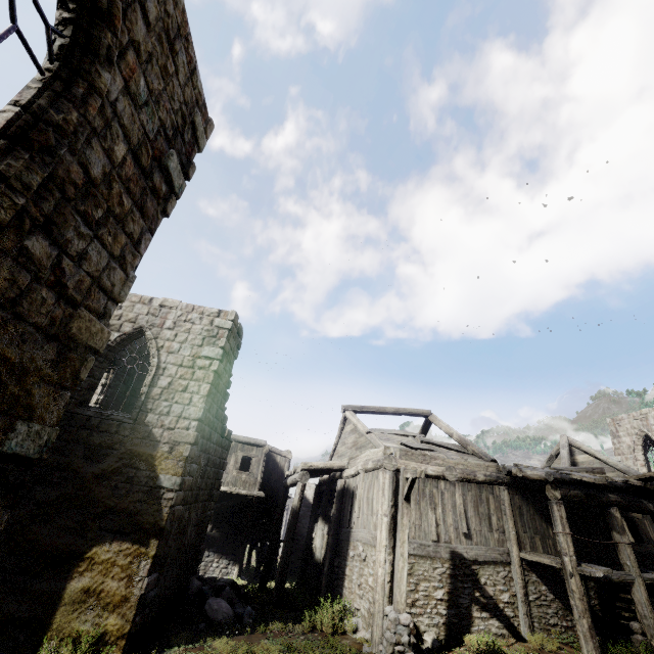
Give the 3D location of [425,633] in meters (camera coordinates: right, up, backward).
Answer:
(2.96, -9.19, -9.82)

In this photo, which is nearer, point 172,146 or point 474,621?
point 172,146

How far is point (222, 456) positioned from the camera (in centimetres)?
1453

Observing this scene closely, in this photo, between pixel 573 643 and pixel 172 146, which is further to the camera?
pixel 573 643

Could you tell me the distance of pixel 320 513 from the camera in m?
16.9

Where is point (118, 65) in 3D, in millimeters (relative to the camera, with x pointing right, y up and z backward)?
(-2367, 2957, -3703)

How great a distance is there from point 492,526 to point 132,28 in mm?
15915

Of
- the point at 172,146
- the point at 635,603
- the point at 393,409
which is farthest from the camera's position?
the point at 393,409

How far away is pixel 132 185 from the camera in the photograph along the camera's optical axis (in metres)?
4.36

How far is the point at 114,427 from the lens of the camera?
10312 millimetres

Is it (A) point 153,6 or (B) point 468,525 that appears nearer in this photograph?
(A) point 153,6

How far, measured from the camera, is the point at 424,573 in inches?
417

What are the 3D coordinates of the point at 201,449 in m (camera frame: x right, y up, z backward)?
(-4.37, -4.26, -11.41)

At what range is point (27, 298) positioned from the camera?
123 inches

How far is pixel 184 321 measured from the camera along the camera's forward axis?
39.6 feet

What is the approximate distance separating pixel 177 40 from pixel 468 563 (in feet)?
50.5

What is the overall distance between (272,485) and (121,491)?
48.5 feet

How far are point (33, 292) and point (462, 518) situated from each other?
13580 mm

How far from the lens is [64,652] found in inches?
308

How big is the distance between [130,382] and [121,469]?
24.8 feet

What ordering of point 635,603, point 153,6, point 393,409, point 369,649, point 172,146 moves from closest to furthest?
point 153,6
point 172,146
point 369,649
point 635,603
point 393,409

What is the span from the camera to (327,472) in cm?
1694

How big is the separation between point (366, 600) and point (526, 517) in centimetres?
683
